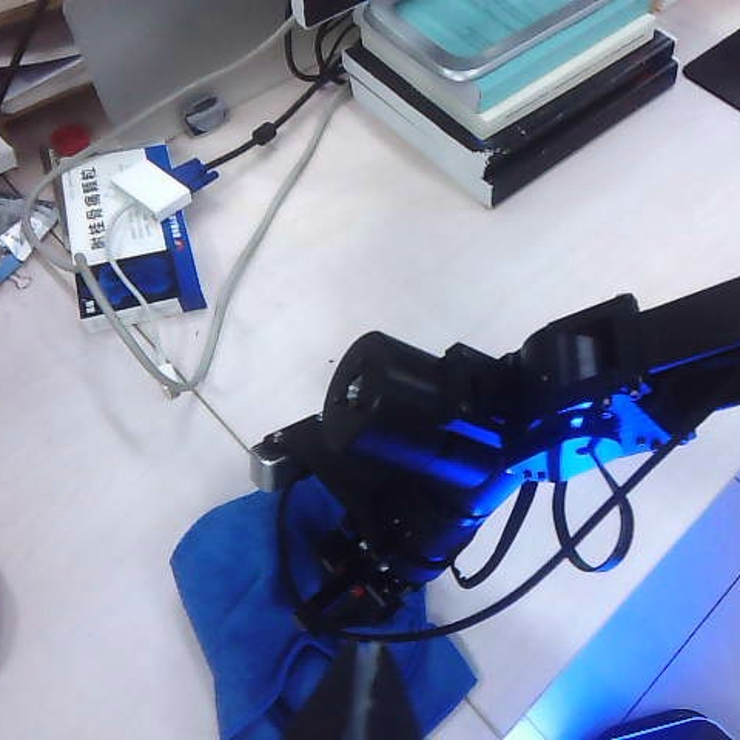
1. Range to the bright blue terry rag?
A. 0.43 m
B. 0.86 m
C. 0.21 m
A. 0.43 m
2. If I wanted my jaws lined up with the bright blue terry rag, how far would I slide sideways?
A. right 0.09 m
B. left 0.09 m
B. left 0.09 m
